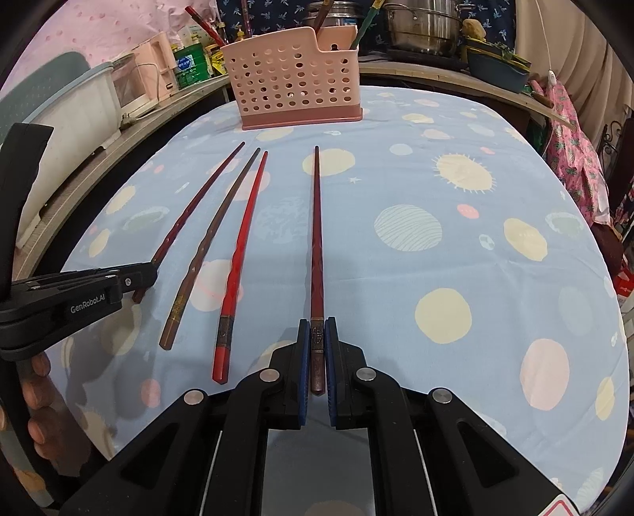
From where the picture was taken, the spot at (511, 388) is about 4 in away.
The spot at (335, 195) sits 8 in from the camera.
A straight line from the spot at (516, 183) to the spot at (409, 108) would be 9 in long.
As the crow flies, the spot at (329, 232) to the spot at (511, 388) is 6 in.
